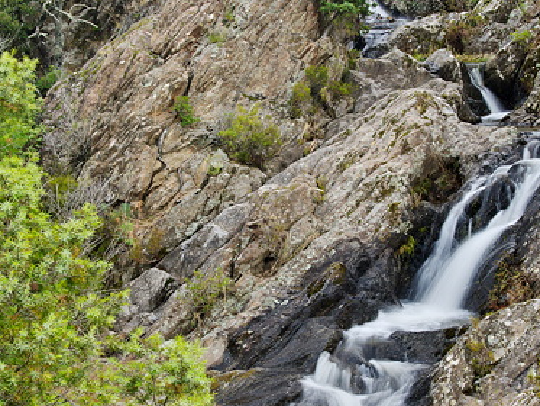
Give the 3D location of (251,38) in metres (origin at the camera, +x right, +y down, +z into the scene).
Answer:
(-0.82, -7.05, 28.77)

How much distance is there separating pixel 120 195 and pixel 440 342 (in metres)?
15.2

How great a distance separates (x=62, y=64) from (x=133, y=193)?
12424 millimetres

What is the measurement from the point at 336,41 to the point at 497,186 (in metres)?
13.3

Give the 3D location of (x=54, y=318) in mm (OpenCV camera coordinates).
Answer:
(-2086, 1112, 6297)

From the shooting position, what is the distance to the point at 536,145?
65.0ft

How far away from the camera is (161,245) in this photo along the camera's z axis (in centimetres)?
2385

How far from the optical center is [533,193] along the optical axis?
57.5 feet

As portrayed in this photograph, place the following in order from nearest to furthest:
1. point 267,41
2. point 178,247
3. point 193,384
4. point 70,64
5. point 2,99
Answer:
point 193,384 → point 2,99 → point 178,247 → point 267,41 → point 70,64

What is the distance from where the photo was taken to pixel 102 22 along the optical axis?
34.8 meters

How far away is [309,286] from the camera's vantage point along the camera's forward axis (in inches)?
713

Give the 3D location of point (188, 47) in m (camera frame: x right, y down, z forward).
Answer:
(-3.54, -6.77, 29.05)

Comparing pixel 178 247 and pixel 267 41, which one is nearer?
pixel 178 247

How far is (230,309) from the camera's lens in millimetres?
19374

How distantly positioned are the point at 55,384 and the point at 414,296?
12.6 metres

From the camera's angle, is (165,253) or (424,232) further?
(165,253)

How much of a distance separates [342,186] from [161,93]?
10.3m

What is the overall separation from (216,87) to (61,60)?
1168 centimetres

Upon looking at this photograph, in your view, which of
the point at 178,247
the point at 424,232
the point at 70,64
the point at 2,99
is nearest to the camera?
the point at 2,99

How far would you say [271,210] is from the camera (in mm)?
21094

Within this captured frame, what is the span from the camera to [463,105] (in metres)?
25.1

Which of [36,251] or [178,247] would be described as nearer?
[36,251]

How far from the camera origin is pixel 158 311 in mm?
21179
